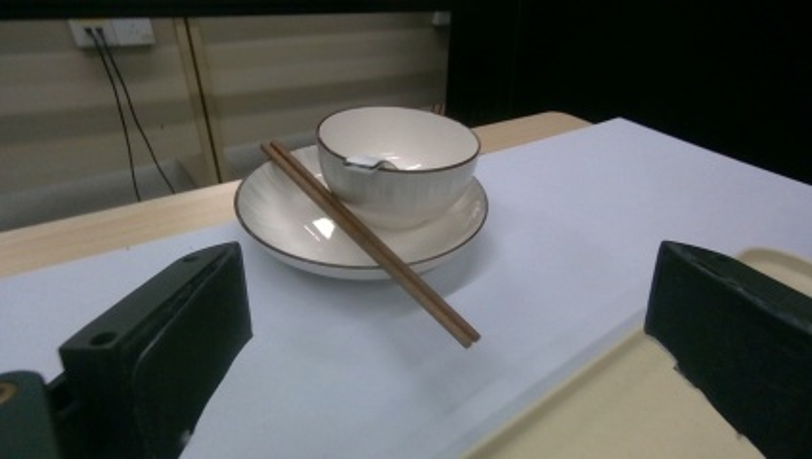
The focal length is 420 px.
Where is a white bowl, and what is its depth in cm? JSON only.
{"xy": [399, 153], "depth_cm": 33.2}
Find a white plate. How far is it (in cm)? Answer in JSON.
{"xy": [286, 222], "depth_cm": 30.6}
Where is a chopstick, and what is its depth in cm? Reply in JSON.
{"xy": [418, 289], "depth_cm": 21.5}
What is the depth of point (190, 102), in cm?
123.5
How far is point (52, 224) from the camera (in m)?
0.33
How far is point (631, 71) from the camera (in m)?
1.03
